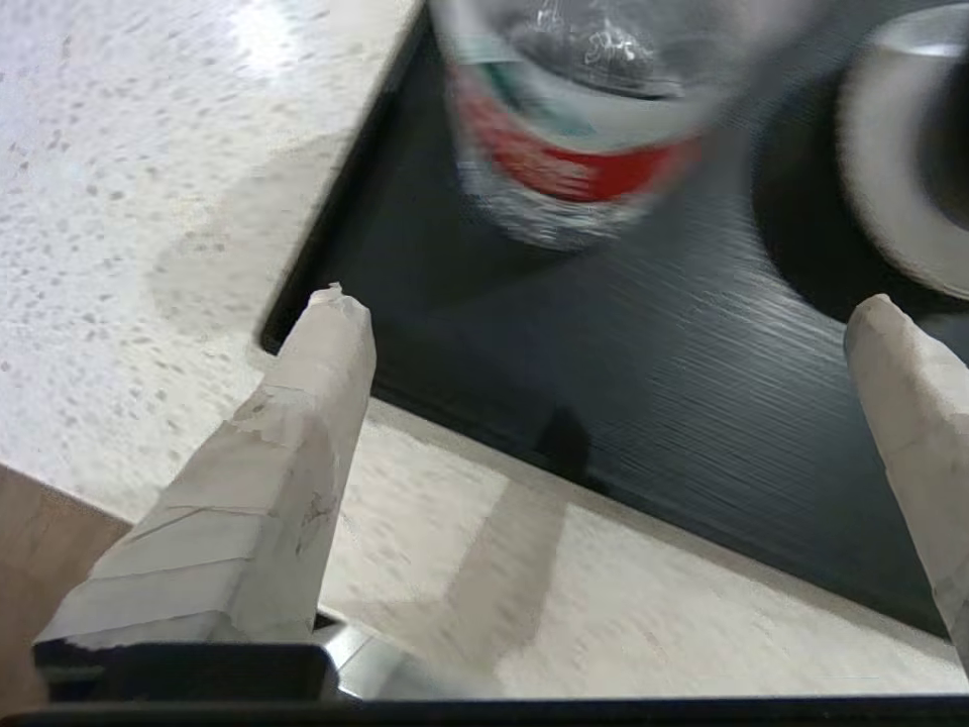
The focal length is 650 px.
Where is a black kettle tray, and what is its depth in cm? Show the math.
Location: (630, 359)
Opposite edges: (598, 490), (784, 48)
Span in the image = √((784 - 598)² + (490 - 48)²) = 480 px
True span ≈ 16.2 cm
Distance from the camera = focal length × true span / span in the image = 650 × 16.2 / 480 = 21.9 cm
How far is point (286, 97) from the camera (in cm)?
21.3
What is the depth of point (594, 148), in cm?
12.5
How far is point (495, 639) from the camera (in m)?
0.205
